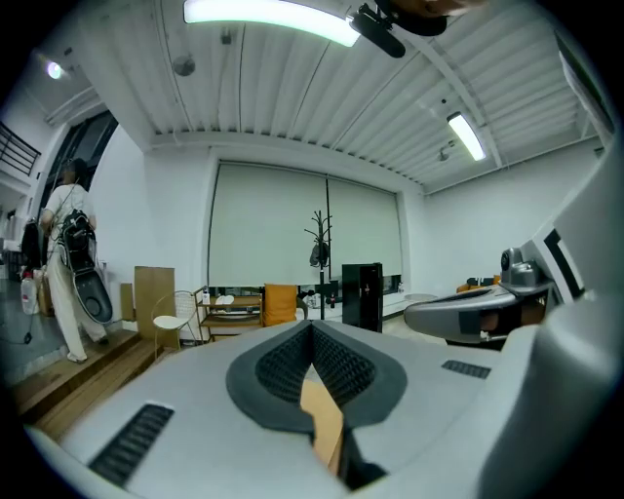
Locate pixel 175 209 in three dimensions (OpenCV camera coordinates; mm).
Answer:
(-1632, -485, 1379)

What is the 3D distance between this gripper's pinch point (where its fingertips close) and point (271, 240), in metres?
1.923

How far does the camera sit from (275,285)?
170.4 centimetres

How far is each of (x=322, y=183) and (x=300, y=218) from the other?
28.87 inches

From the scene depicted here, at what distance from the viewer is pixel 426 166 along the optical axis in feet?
7.337

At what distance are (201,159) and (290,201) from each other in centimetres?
137.6

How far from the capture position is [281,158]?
1.931 meters

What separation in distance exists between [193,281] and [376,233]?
2.892 metres

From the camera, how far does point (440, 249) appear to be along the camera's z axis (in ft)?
9.113

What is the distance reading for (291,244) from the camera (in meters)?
2.037

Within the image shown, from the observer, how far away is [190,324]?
131.3cm

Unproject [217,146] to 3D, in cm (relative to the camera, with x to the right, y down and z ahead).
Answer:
(-124.9, -138.9, 156.6)

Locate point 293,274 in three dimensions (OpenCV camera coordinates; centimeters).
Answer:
(-22.7, 35.1, 201.6)

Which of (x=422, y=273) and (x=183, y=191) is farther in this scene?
(x=422, y=273)

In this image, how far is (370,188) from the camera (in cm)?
265.6

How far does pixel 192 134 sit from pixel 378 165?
120.63 inches

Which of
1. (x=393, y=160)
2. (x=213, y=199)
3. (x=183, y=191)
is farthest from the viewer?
(x=393, y=160)

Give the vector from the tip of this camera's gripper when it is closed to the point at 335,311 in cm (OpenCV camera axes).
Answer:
(36.1, 85.0, 191.1)

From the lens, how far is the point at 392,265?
8.733 feet

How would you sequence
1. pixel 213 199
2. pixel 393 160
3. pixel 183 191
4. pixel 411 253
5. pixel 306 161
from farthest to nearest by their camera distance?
pixel 411 253, pixel 393 160, pixel 306 161, pixel 213 199, pixel 183 191

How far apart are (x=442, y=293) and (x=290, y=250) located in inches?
138.32

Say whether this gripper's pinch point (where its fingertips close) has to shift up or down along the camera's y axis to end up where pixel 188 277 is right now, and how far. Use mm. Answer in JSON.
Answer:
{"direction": "down", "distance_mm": 271}

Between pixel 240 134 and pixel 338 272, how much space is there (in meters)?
2.470

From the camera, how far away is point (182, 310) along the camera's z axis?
4.350 ft

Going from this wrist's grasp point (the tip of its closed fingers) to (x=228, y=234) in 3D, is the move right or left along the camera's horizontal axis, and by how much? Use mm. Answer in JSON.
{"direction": "left", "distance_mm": 1065}

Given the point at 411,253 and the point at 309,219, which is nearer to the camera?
the point at 309,219
